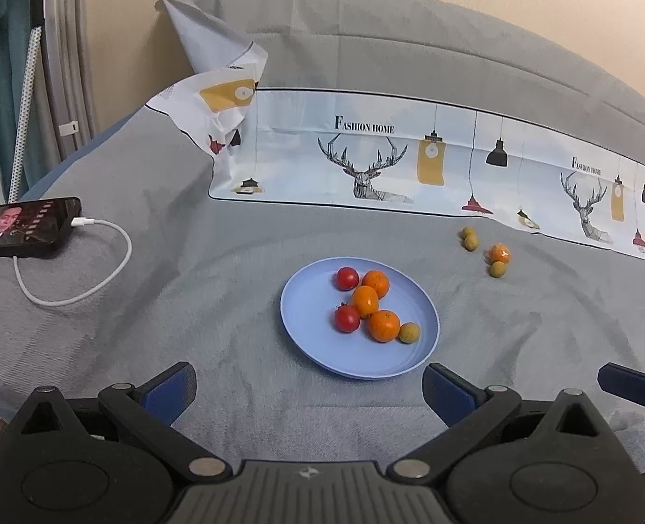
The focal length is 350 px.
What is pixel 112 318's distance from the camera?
0.279 metres

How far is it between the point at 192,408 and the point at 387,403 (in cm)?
20.0

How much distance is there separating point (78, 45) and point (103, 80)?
0.146 m

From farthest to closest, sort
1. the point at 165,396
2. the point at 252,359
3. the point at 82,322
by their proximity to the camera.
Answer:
1. the point at 252,359
2. the point at 82,322
3. the point at 165,396

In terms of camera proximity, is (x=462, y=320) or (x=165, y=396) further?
(x=462, y=320)

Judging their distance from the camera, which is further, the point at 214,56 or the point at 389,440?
the point at 214,56

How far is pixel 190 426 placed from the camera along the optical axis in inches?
11.41

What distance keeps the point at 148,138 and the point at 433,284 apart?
46.7 centimetres

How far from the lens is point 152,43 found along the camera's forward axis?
2.340ft

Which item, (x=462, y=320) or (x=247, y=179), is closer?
(x=462, y=320)

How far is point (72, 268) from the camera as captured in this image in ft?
0.792

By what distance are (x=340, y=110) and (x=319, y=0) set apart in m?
0.249

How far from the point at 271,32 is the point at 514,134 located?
57.3 cm

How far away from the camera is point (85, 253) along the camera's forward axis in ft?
0.851

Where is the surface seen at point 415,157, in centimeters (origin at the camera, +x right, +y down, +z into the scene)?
(20.1, -22.7, 71.7)

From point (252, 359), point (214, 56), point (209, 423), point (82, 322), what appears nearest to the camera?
point (82, 322)

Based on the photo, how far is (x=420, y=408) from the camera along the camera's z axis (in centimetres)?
33.5

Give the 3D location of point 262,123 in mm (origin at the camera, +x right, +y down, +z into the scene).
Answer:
(-123, -289, 676)

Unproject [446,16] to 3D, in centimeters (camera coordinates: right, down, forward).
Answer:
(26.6, -52.7, 57.1)

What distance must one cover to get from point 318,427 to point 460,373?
0.183 meters

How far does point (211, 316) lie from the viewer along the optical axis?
40.0 cm

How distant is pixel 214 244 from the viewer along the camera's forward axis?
50.8 centimetres

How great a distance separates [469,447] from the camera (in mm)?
63
